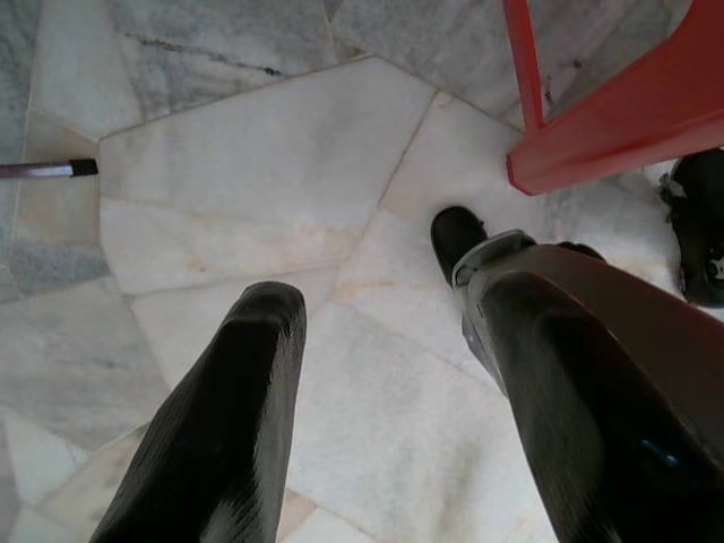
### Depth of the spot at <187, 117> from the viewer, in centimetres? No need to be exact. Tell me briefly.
The camera sees the spot at <187, 117> at a depth of 64 centimetres.

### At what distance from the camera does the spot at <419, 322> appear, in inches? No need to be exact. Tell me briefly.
The distance between the lens and the spot at <419, 322> is 26 inches.

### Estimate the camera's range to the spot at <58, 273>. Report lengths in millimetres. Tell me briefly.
Along the camera's viewing axis, the spot at <58, 273> is 717 millimetres out.

